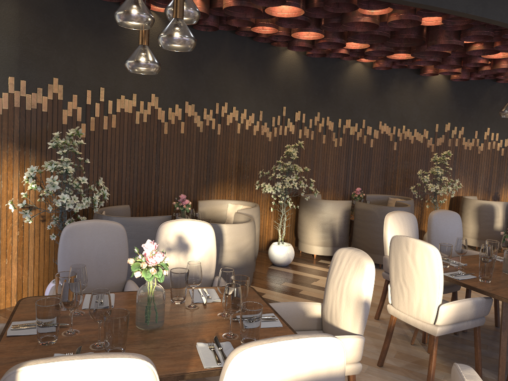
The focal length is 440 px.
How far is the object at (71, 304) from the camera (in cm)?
196.1
